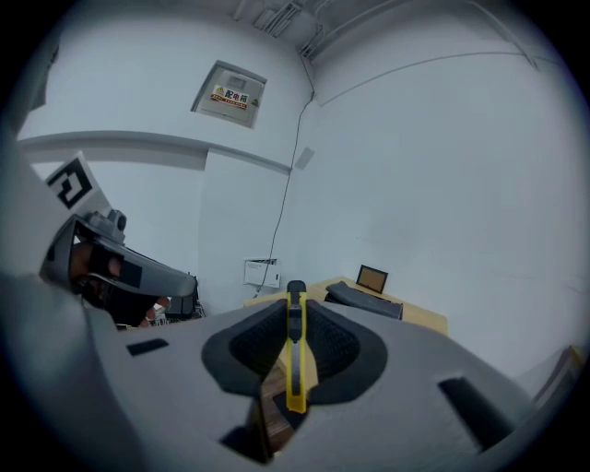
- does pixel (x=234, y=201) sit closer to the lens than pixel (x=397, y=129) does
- no
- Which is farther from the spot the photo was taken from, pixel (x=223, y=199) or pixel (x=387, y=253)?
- That would be pixel (x=223, y=199).
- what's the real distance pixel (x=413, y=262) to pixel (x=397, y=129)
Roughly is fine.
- I'd say 69 cm.
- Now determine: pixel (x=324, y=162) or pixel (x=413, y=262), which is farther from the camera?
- Pixel (x=324, y=162) is deeper.
